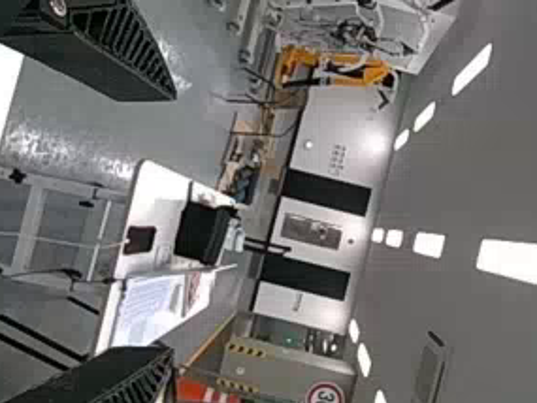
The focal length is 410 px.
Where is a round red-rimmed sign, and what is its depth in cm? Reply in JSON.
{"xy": [326, 394], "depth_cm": 519.5}
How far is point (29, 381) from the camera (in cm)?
192.4
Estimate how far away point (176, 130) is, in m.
3.007
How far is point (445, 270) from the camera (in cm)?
445.1
